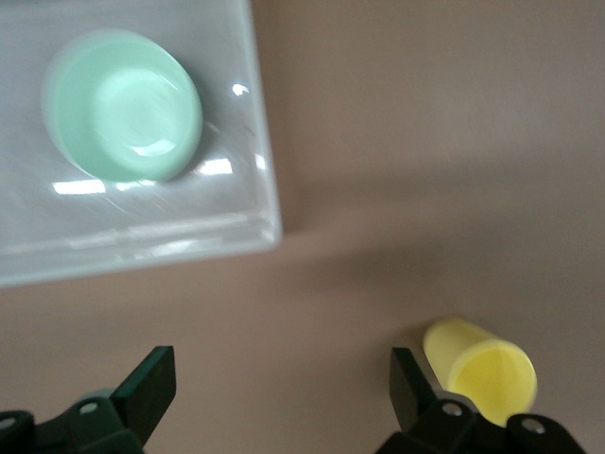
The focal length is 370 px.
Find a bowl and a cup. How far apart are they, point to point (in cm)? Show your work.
Bowl: at (124, 104), depth: about 33.5 cm
Cup: at (482, 369), depth: about 35.1 cm
Gap across the image: about 42.0 cm
Depth gap = 35.1 - 33.5 = 1.6 cm
Straight-line distance = sqrt(gap across the image^2 + depth gap^2) = sqrt(42.0^2 + 1.6^2) = 42.0 cm
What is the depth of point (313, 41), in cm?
33.6
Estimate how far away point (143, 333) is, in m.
0.369
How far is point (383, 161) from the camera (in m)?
0.356
